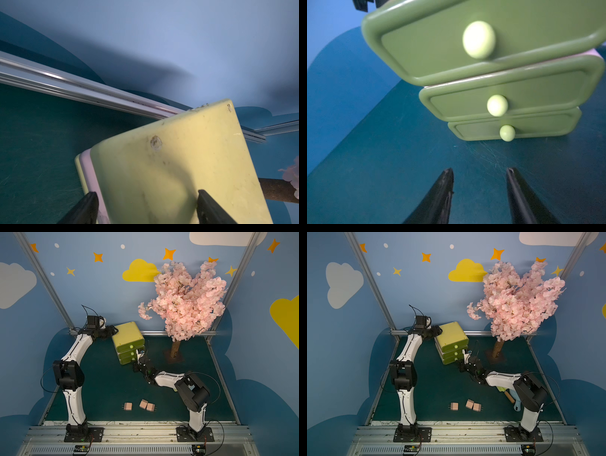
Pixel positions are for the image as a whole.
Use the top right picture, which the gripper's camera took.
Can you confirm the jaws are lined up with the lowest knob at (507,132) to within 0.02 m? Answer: No.
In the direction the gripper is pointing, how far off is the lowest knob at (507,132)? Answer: About 8.9 cm.
